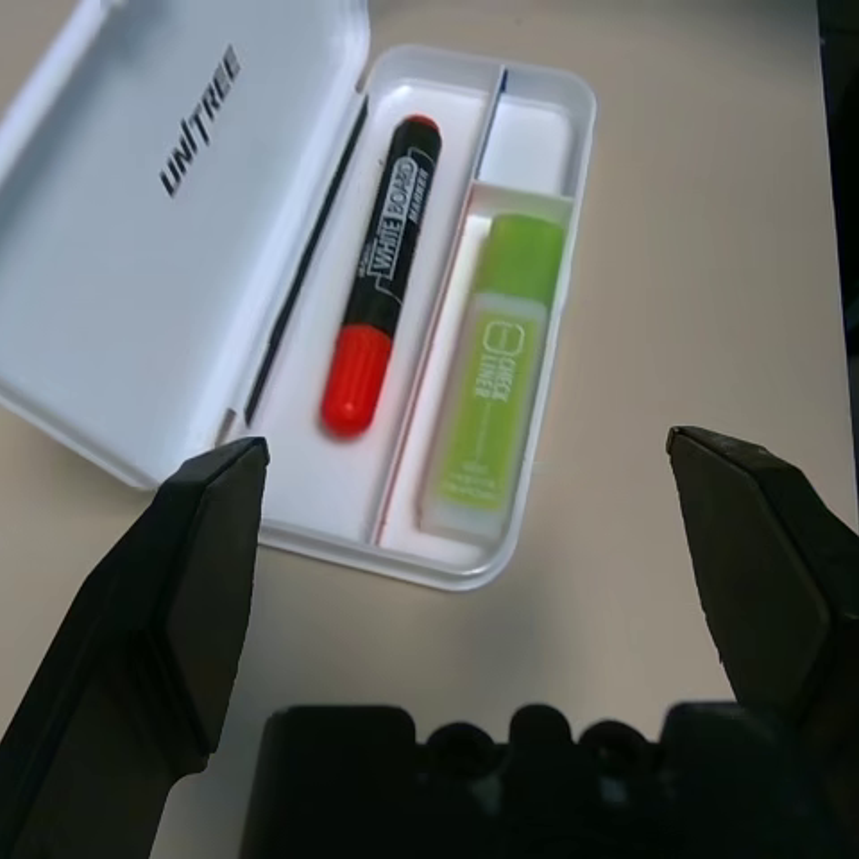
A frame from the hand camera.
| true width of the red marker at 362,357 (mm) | 16 |
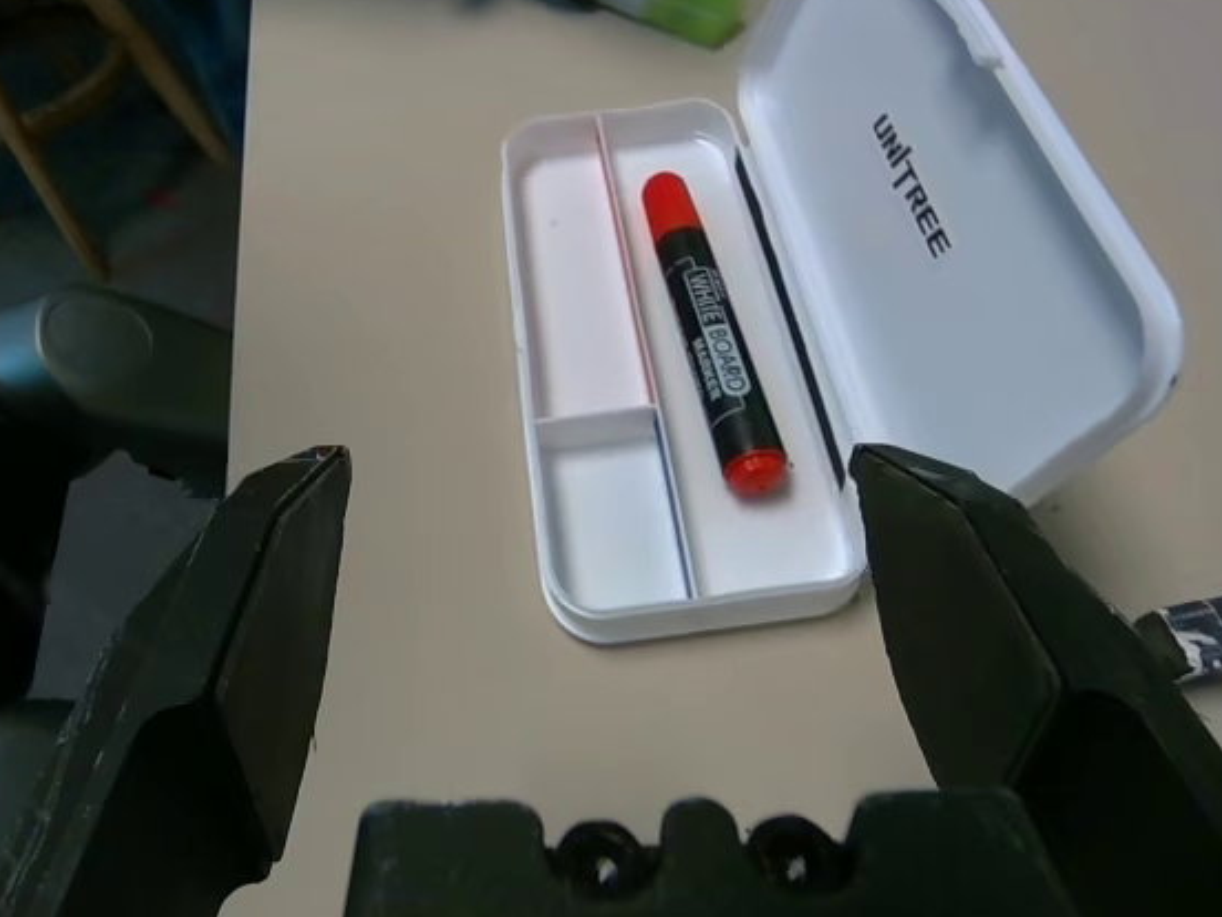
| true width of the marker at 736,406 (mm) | 16 |
